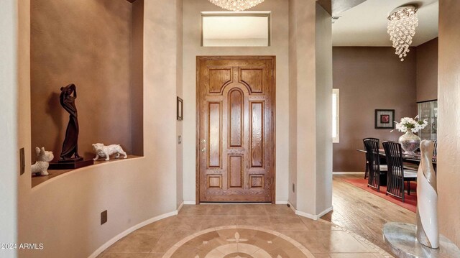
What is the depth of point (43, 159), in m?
1.622
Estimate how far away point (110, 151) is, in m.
2.307
